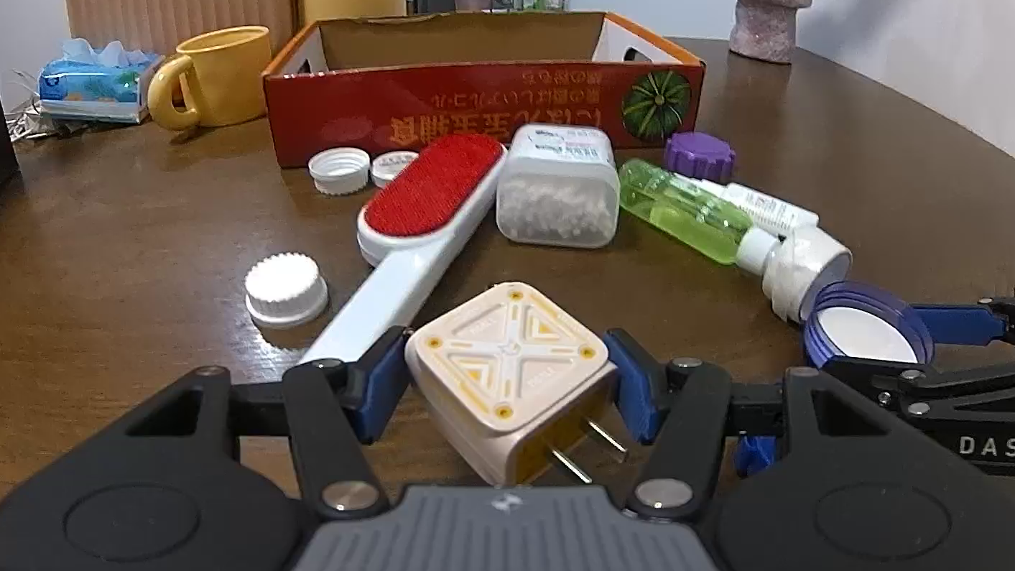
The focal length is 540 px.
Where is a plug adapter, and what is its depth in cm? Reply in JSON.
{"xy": [513, 381], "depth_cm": 11.9}
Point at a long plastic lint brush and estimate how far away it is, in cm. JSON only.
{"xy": [417, 225], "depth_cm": 25.9}
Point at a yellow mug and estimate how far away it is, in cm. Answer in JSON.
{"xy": [218, 66], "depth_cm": 41.8}
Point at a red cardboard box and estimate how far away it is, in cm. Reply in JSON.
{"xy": [377, 85], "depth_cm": 34.8}
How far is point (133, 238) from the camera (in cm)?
28.6
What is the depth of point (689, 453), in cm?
7.0
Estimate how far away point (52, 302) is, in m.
0.224
